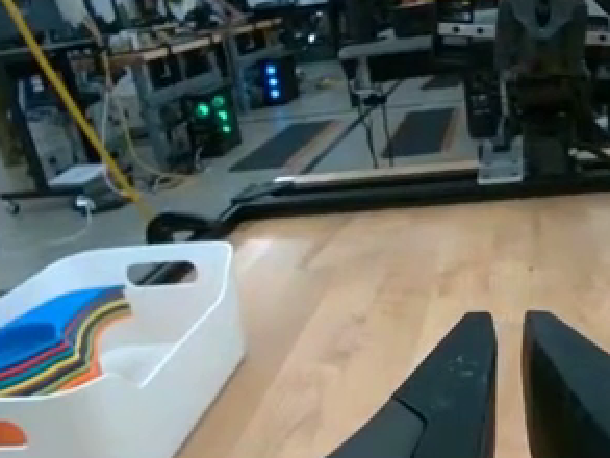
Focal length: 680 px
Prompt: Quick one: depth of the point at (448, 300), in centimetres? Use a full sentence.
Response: The point at (448, 300) appears at a camera distance of 52.8 centimetres.

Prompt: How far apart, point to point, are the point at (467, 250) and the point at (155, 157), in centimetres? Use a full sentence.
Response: As the crow flies, the point at (467, 250) to the point at (155, 157) is 452.6 centimetres.

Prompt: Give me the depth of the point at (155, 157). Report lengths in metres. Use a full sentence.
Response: The z-distance from the camera to the point at (155, 157) is 4.963 metres.

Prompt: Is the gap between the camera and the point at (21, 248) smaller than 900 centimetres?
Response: Yes.

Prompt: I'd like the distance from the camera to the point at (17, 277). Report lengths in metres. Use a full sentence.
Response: From the viewpoint of this photo, the point at (17, 277) is 3.418 metres away.

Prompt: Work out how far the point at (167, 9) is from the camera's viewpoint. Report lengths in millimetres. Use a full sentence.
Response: The point at (167, 9) lies at roughly 5282 millimetres from the camera.

